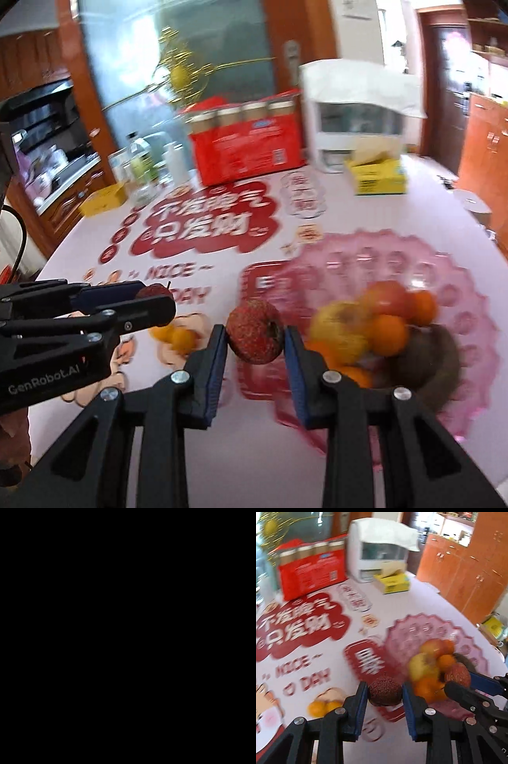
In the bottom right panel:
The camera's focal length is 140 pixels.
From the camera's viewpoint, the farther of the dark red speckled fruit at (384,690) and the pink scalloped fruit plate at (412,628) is the pink scalloped fruit plate.
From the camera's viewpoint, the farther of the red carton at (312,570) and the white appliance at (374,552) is the white appliance.
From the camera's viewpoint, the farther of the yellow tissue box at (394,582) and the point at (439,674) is the yellow tissue box at (394,582).
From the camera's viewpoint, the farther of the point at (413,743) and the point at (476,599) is the point at (476,599).
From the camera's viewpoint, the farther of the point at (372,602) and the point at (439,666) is the point at (372,602).
